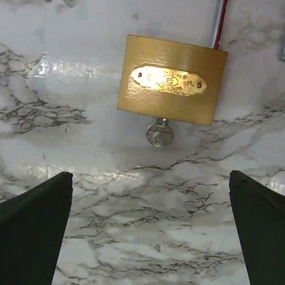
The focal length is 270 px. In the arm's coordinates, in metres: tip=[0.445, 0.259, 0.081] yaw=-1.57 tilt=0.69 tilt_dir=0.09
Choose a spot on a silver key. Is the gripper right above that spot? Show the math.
Silver key: pixel (160, 133)
Spot straight below the gripper: (159, 154)
Error right in the picture ≈ 0.001 m
Error up in the picture ≈ 0.015 m
Picture right, in the arm's axes = (cos(yaw), sin(yaw)) = (cos(-1.57), sin(-1.57)) = (0.001, -1.000)
Picture up, in the arm's axes = (-sin(yaw), cos(yaw)) = (1.000, 0.001)
Move = error right · picture right + error up · picture up = 0.001 · (0.001, -1.000) + 0.015 · (1.000, 0.001) = (0.015, -0.001) m
Goal = tip + move = (0.445, 0.259) + (0.015, -0.001) = (0.460, 0.258) m
Length of the move = √(0.015² + (-0.001)²) = 0.015 m
Lined up (within 0.02 m)? 0.015 < 0.02, so yes
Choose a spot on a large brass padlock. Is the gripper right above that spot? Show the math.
Large brass padlock: pixel (173, 78)
Spot straight below the gripper: (159, 154)
Error right in the picture ≈ 0.011 m
Error up in the picture ≈ 0.054 m
Picture right, in the arm's axes = (cos(yaw), sin(yaw)) = (cos(-1.57), sin(-1.57)) = (0.001, -1.000)
Picture up, in the arm's axes = (-sin(yaw), cos(yaw)) = (1.000, 0.001)
Move = error right · picture right + error up · picture up = 0.011 · (0.001, -1.000) + 0.054 · (1.000, 0.001) = (0.054, -0.011) m
Goal = tip + move = (0.445, 0.259) + (0.054, -0.011) = (0.499, 0.248) m
Length of the move = √(0.054² + (-0.011)²) = 0.055 m
Lined up (within 0.02 m)? 0.055 ≥ 0.02, so no
